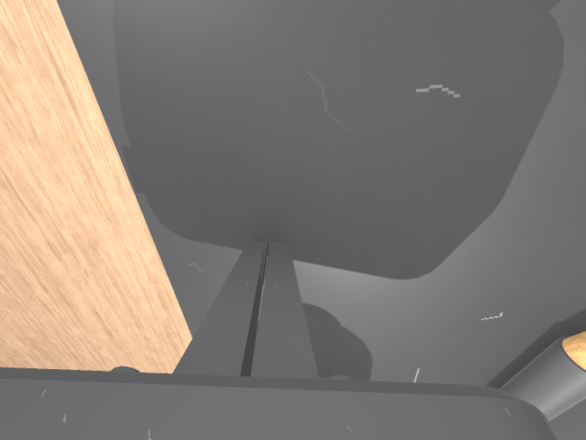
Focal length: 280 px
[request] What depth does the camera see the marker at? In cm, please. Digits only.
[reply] 9.0
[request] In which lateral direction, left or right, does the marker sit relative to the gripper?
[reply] right
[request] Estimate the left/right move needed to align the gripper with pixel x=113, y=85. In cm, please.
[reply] left: 4.1
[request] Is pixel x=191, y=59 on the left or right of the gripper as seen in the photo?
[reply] left
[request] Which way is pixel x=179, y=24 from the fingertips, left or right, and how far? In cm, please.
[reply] left: 1.9
